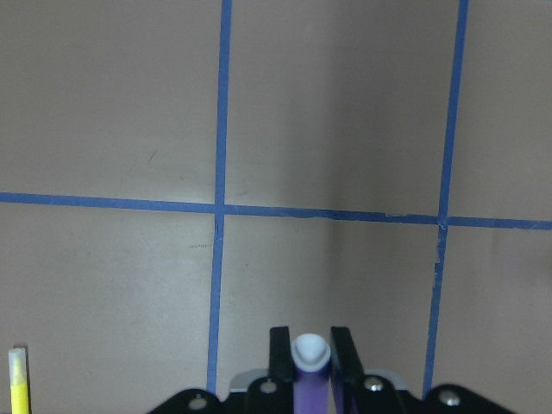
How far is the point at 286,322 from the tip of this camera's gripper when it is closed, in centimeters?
28.1

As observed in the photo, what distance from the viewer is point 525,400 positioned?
458 millimetres

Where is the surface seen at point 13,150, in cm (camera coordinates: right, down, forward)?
(-26.6, -5.8, 40.1)

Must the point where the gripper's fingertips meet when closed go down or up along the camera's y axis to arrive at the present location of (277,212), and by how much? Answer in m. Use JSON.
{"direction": "up", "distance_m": 0.053}

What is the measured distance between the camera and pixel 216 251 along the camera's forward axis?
42.2 centimetres

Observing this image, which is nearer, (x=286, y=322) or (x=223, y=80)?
(x=223, y=80)

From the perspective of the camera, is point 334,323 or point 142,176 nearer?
point 142,176

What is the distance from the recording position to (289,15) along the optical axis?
401mm

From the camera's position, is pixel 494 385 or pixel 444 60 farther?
pixel 494 385

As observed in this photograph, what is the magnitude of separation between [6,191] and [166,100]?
188 mm

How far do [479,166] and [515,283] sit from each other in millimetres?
138

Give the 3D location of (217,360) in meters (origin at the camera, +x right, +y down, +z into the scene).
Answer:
(-0.066, 0.165, 0.434)

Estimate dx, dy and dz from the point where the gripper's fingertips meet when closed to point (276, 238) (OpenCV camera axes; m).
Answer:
(-0.014, -0.026, 0.263)

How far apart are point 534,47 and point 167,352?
50.5 centimetres

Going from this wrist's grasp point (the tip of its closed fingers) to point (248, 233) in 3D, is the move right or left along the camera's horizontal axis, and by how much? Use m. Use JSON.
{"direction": "left", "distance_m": 0.044}

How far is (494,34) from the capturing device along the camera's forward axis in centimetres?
41.3

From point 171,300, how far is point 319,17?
0.329 meters

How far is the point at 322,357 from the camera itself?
0.438 feet

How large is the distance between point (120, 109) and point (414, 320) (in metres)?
0.382

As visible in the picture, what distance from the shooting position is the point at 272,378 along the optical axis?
0.118 meters

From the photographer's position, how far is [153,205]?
16.28 inches

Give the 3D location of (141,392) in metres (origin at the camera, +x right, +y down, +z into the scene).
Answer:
(-0.148, 0.199, 0.433)

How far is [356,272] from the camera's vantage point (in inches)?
17.01

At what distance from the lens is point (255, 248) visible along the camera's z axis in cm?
42.4

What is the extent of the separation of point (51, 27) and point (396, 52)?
34.4 cm
